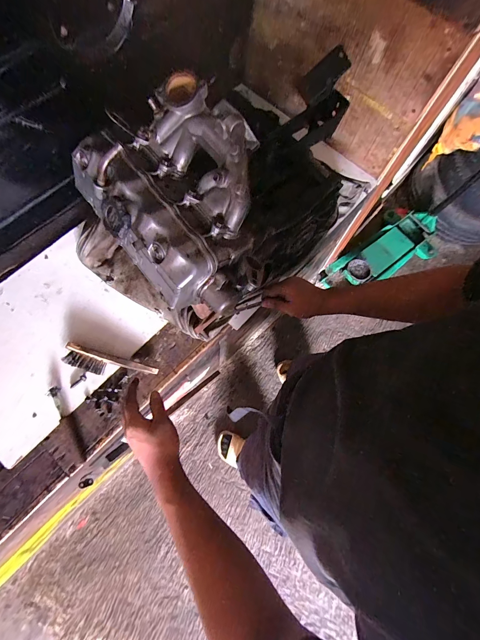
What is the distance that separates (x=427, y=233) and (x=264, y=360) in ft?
3.427

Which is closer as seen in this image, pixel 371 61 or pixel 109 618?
pixel 371 61

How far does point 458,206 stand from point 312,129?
114.1cm

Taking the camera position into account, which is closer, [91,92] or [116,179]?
[116,179]

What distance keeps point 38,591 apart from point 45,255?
1.183 m

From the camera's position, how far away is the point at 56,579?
3.470ft

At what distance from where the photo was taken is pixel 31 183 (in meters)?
0.654

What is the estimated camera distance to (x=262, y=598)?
326 mm

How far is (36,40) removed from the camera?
0.499m

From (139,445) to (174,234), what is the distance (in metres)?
0.310

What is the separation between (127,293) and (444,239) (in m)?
1.625

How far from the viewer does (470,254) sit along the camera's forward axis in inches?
61.44

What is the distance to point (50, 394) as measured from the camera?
0.629 metres

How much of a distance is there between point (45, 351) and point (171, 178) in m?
0.474

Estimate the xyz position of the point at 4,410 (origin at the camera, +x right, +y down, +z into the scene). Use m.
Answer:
(-0.499, 0.190, 0.619)

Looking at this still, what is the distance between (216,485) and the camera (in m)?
1.206

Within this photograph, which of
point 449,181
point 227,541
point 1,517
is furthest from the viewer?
point 449,181

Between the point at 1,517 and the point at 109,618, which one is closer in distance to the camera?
the point at 1,517

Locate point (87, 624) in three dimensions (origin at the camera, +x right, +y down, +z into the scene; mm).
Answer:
(-526, 1041, 1031)

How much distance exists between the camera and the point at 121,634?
104.1 centimetres

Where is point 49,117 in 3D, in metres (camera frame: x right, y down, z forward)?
(-0.382, -0.407, 0.573)

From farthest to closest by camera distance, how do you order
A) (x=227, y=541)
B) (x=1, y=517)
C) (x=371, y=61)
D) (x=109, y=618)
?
(x=109, y=618) → (x=371, y=61) → (x=1, y=517) → (x=227, y=541)

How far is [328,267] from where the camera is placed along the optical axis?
1.452m
